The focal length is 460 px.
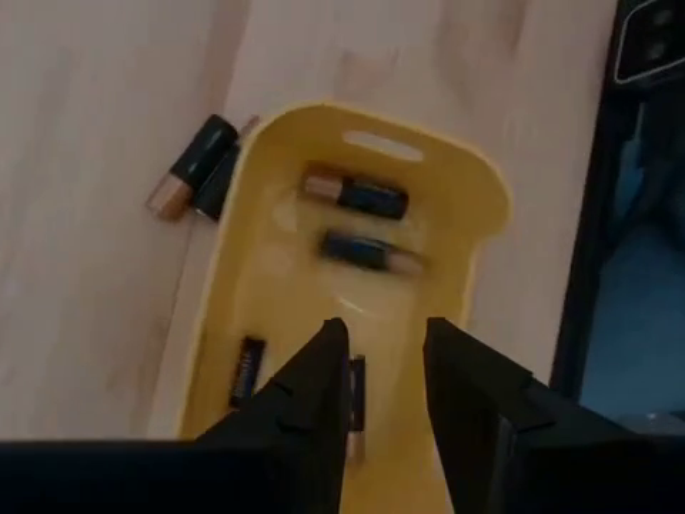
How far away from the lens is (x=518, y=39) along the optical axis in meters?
0.250

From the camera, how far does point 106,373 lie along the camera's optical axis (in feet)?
0.628

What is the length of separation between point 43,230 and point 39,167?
0.085 ft

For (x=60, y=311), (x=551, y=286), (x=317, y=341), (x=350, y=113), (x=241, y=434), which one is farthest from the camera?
(x=551, y=286)

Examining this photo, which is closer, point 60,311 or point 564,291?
point 60,311

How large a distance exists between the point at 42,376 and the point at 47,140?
97 mm

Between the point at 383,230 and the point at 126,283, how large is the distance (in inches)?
4.66

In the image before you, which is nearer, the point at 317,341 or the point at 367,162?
the point at 317,341

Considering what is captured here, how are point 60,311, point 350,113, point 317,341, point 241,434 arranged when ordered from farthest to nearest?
point 60,311 > point 350,113 > point 317,341 > point 241,434

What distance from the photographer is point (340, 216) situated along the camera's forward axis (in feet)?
0.720

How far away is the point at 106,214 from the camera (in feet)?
0.633

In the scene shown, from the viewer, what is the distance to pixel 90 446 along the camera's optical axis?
36 mm

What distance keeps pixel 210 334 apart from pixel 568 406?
152mm

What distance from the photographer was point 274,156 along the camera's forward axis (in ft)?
0.620

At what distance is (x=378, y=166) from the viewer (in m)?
0.199

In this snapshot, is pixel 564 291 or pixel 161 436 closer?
pixel 161 436

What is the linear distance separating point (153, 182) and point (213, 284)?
70 millimetres

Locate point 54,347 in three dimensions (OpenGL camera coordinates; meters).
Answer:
(-0.119, -0.037, -0.186)

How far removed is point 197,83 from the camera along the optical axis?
204mm

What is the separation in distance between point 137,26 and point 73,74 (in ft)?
0.113

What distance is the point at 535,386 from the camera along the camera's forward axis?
7.1 centimetres

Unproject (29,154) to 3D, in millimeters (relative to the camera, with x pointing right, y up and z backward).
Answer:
(-128, 42, -185)

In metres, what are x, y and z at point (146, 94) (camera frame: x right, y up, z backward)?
(-0.085, 0.070, -0.198)
